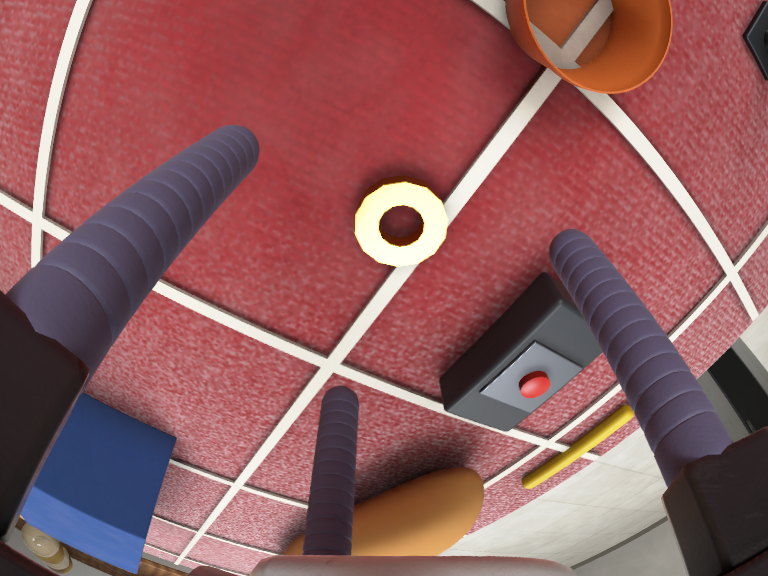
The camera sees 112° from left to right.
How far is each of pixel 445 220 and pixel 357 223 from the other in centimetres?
4.9

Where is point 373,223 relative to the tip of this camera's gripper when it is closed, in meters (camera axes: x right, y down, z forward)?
(-0.006, -0.030, 0.073)

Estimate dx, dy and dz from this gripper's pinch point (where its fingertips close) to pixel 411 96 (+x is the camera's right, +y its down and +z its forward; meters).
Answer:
(0.014, -0.093, 0.045)

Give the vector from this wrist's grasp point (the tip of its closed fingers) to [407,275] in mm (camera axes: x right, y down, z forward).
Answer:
(14, -3, 101)

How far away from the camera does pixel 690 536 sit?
4.7cm

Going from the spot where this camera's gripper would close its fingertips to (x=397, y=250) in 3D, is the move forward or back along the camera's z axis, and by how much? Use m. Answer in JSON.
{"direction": "forward", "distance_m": 0.083}

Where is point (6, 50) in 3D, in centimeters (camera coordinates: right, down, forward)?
(-24.6, -15.5, 13.7)

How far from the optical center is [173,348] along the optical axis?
0.280 metres

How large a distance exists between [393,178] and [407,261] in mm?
49

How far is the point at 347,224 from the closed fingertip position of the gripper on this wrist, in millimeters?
94

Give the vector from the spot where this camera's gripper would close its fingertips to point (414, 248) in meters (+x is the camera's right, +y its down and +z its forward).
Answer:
(0.017, -0.018, 0.083)

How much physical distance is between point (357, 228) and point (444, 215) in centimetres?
4.8

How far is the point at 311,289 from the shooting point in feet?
0.827

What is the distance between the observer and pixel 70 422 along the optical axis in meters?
0.284

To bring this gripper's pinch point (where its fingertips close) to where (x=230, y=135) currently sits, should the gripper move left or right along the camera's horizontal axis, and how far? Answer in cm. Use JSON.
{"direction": "left", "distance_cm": 4.1}

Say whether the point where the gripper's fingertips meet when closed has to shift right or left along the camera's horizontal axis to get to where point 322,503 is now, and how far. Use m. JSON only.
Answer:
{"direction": "left", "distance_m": 0.022}

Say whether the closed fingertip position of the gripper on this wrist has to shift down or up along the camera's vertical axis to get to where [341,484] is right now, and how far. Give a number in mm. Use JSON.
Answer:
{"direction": "down", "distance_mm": 76}

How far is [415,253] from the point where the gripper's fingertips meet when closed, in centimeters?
8.8

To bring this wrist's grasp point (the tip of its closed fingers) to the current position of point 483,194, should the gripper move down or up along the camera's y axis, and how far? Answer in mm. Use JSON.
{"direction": "up", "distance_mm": 49}

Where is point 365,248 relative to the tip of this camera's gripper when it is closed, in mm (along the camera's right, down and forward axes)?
(-11, -17, 82)
